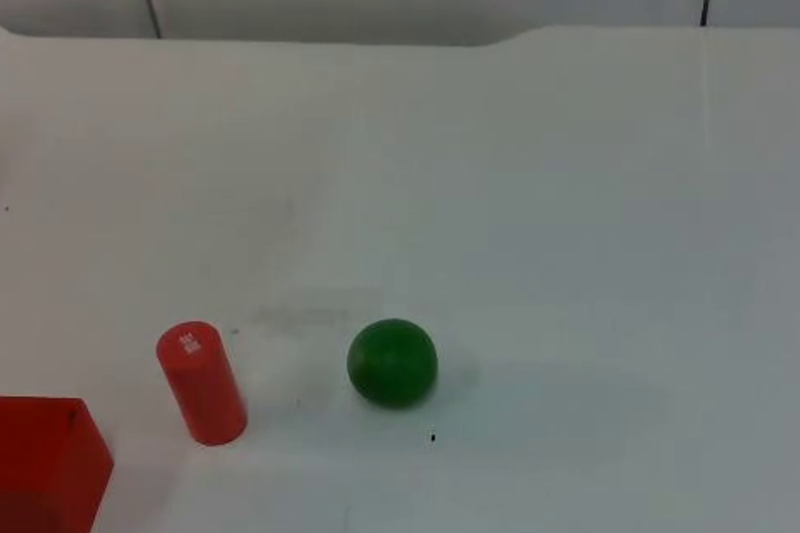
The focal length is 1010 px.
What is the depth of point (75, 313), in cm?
56.0
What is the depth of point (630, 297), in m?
0.55
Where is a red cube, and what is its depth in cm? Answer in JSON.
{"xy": [27, 468], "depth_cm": 42.5}
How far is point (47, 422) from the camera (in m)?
0.44
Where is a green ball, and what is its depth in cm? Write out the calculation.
Location: (392, 362)
Edge pixels: (347, 363), (437, 363)
Size in pixels = 437 - 347 = 90 px
True size: about 4.3 cm
Depth = focal length * true size / size in pixels = 1010 * 4.3 / 90 = 48.3 cm
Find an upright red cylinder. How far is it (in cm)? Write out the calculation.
Location: (204, 383)
Edge pixels: (173, 394), (233, 373)
Size in pixels = sqrt((233 - 173)^2 + (394 - 373)^2) = 64 px
True size: about 2.8 cm
Depth = focal length * true size / size in pixels = 1010 * 2.8 / 64 = 44.2 cm
